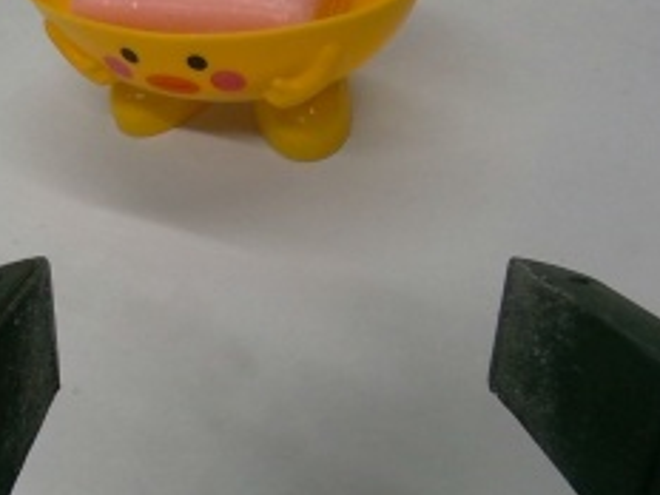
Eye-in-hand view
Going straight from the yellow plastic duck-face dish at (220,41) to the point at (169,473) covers four inches.
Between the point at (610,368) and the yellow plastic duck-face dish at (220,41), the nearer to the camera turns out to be the point at (610,368).
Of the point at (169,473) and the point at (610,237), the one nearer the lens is the point at (169,473).
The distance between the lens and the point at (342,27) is six inches.
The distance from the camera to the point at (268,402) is six inches.
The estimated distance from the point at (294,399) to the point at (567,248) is three inches.
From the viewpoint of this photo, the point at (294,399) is six inches away.
